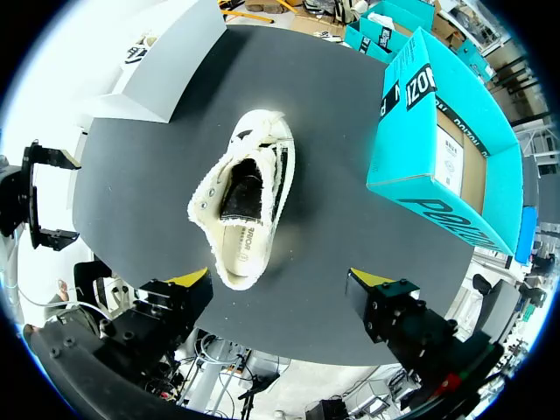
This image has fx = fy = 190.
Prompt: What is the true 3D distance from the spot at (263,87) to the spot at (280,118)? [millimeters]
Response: I'd say 107 millimeters.

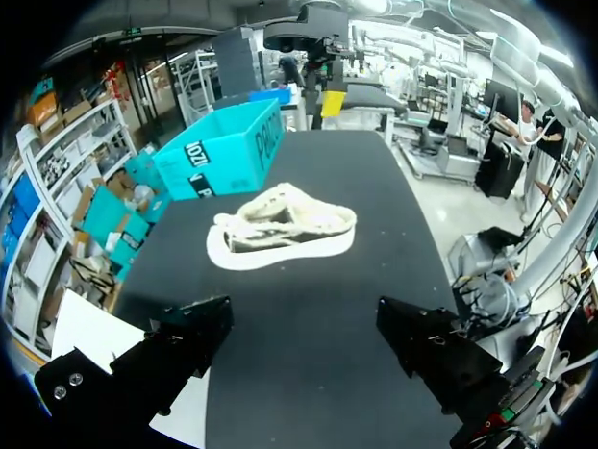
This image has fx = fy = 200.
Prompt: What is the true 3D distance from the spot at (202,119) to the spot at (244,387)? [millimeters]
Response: I'd say 798 millimeters.

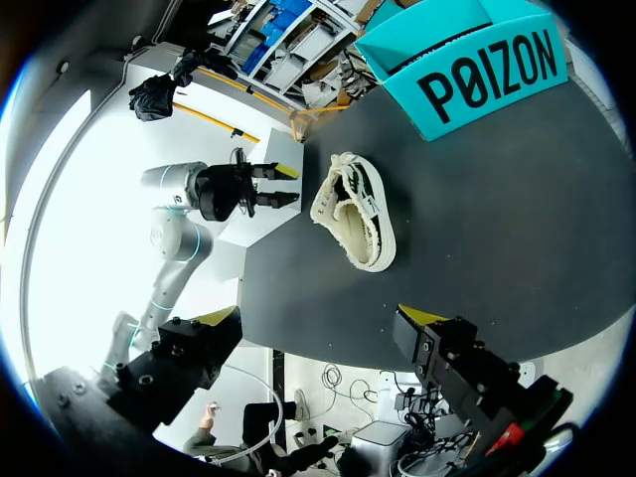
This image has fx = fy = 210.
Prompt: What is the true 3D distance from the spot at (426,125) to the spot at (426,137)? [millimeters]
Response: I'd say 29 millimeters.

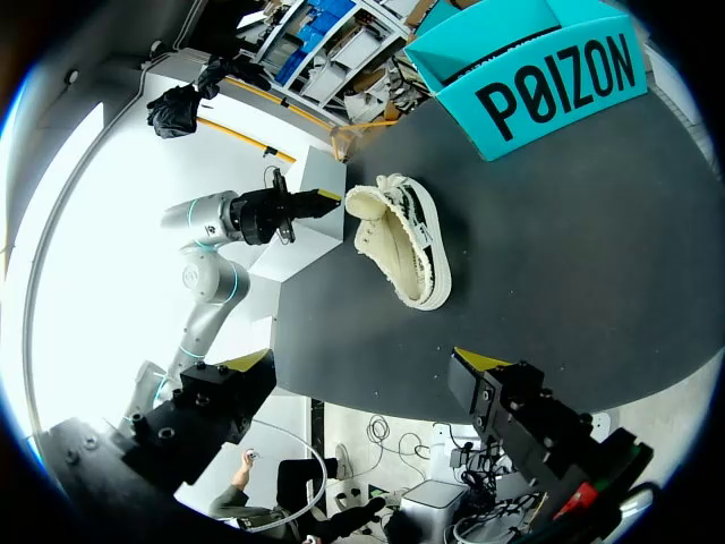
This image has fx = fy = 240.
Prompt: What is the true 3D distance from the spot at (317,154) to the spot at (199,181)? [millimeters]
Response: I'd say 1451 millimeters.

